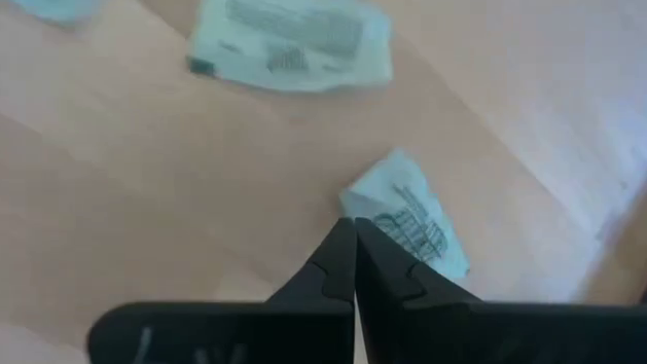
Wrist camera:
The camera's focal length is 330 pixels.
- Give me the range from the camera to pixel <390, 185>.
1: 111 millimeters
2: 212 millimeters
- 1
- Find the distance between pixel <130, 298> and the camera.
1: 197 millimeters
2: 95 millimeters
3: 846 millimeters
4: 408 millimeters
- 2
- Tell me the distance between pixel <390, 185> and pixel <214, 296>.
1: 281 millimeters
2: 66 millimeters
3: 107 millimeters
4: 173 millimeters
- 2
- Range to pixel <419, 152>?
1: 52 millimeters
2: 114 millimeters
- 2
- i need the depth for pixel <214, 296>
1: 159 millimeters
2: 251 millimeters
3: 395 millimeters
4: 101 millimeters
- 4
